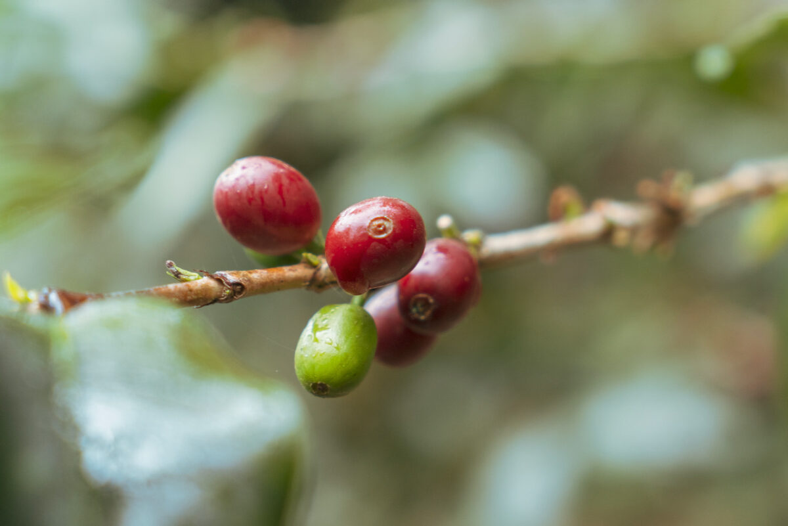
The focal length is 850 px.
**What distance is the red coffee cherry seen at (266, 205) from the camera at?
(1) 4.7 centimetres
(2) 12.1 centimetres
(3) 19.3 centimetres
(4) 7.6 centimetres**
(2)

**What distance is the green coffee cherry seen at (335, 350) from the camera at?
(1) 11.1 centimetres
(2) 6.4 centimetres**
(1)

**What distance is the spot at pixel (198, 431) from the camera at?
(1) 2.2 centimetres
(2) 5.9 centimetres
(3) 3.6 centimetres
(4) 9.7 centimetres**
(4)

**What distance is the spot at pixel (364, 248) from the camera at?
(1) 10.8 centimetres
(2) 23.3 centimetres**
(1)

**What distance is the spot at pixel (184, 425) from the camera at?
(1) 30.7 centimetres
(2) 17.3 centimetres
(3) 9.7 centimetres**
(3)

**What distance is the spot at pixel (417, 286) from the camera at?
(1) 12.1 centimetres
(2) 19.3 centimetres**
(1)

